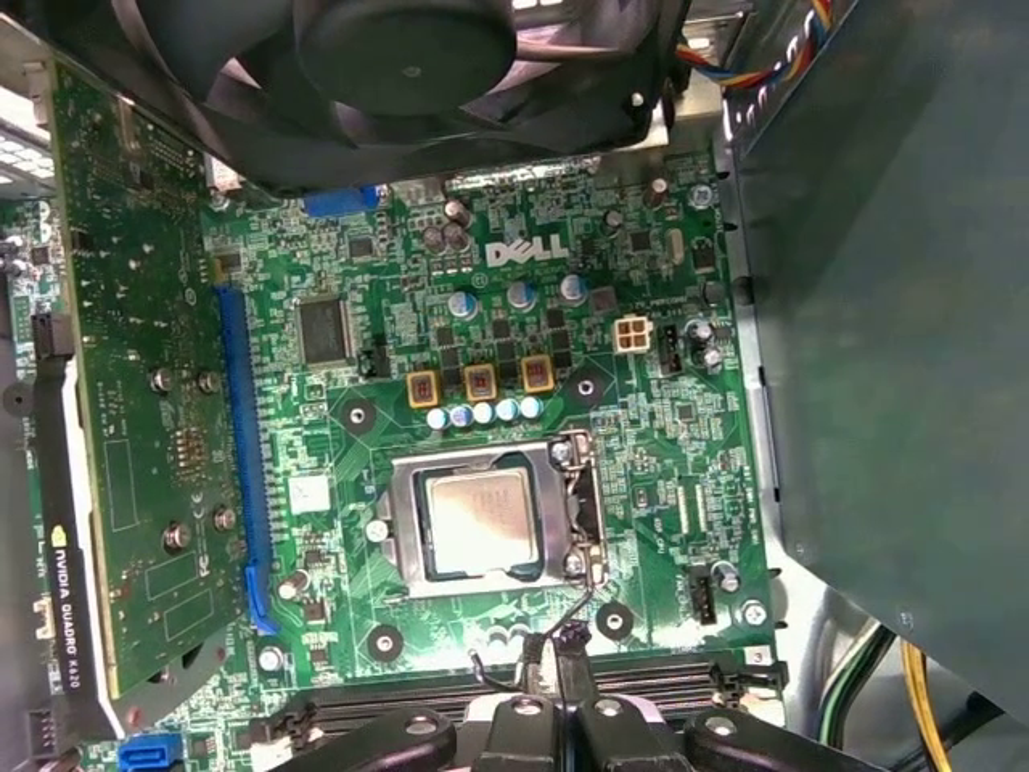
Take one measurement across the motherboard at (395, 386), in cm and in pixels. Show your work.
True size ~ 17.9 cm
Opposite edges: (81, 426), (737, 344)
Apparent size = sqrt((737 - 81)**2 + (426 - 344)**2) = 661 px
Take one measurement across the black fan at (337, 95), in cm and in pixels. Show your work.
True size ~ 9.8 cm
Opposite edges: (134, 95), (658, 95)
Apparent size = 658 - 134 = 524 px
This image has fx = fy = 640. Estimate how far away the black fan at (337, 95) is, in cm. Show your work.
Distance from the camera = focal length * true size / apparent size = 640 * 9.8 / 524 = 12.0 cm
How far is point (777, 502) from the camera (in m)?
0.207
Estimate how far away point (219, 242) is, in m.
0.213
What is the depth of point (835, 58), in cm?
13.3
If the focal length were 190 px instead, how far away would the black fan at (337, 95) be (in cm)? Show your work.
Distance from the camera = focal length * true size / apparent size = 190 * 9.8 / 524 = 3.6 cm
